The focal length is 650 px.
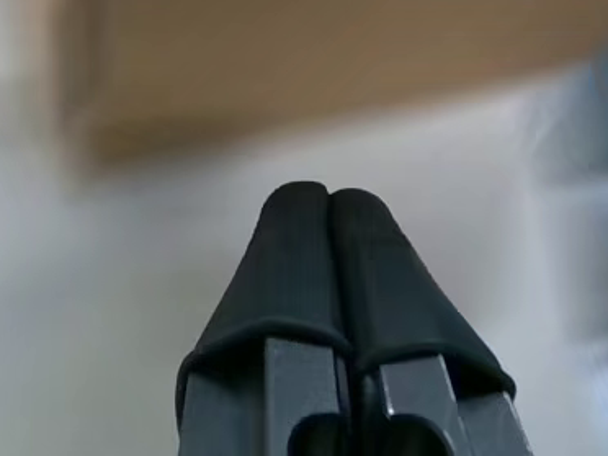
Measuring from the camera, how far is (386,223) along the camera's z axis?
8.2 centimetres

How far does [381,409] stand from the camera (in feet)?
0.193

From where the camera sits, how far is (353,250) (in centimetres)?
7.5

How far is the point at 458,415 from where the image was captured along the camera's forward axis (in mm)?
58

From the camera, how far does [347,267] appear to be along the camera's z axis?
73 millimetres

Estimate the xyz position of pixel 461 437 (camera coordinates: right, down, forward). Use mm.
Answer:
(13, 18, 57)

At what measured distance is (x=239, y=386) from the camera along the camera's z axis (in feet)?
0.200

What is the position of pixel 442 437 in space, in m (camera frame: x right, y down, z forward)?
(0.012, 0.018, 0.057)

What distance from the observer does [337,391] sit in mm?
59

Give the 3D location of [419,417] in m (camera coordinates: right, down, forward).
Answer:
(0.010, 0.016, 0.058)

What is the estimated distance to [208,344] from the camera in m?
0.063

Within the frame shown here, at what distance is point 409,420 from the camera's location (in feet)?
0.190
